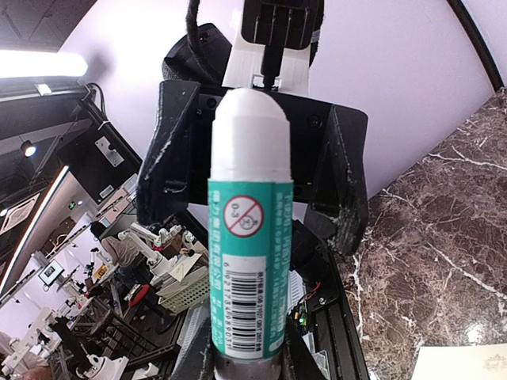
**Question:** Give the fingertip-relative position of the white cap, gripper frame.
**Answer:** 0.1 cm to the right; 6.9 cm up; 0.6 cm forward

